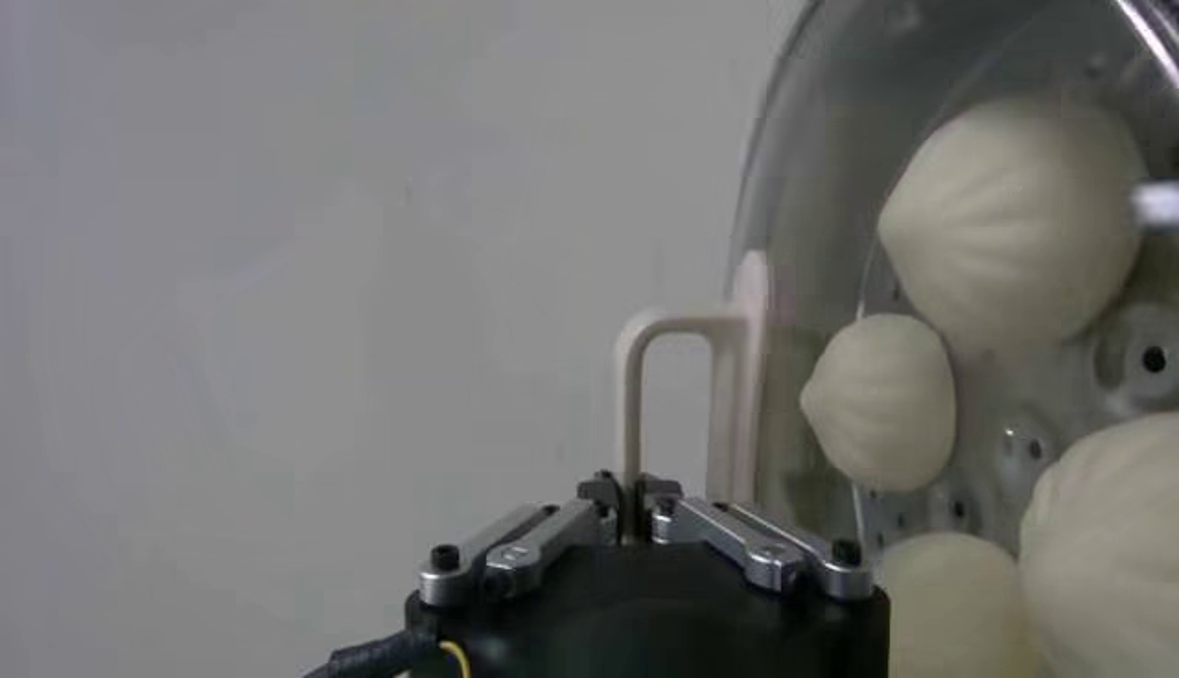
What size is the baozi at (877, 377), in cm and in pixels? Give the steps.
Actual span ≈ 7.8 cm
Opposite edges: (877, 315), (877, 489)
Span in the image = 489 - 315 = 174 px
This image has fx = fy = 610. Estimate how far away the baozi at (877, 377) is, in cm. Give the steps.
Depth = focal length × actual span / span in the image = 610 × 7.8 / 174 = 27.3 cm
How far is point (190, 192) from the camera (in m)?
0.528
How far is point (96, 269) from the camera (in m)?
0.534
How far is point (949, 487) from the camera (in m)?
0.268
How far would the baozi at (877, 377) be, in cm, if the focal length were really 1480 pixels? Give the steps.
Depth = focal length × actual span / span in the image = 1480 × 7.8 / 174 = 66.3 cm
